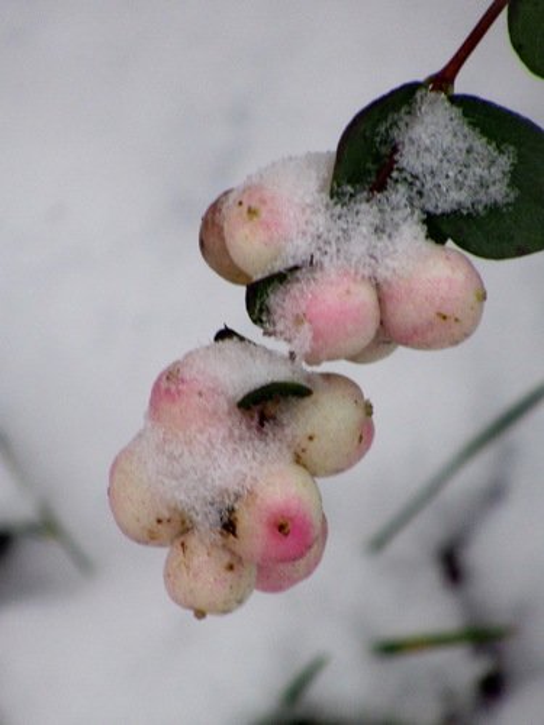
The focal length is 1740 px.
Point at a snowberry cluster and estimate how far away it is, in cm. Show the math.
Location: (322, 312)
Edges: (166, 582), (448, 103)
Size in the image = √((448 - 166)² + (582 - 103)²) = 556 px
Actual size ≈ 6.0 cm
Depth = focal length × actual size / size in the image = 1740 × 6.0 / 556 = 18.8 cm
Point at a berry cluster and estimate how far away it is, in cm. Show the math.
Location: (340, 267)
Edges: (206, 212), (476, 325)
Size in the image = √((476 - 206)² + (325 - 212)²) = 293 px
Actual size ≈ 3.1 cm
Depth = focal length × actual size / size in the image = 1740 × 3.1 / 293 = 18.4 cm
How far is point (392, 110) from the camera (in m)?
0.20
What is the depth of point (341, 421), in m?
0.19
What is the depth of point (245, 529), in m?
0.18
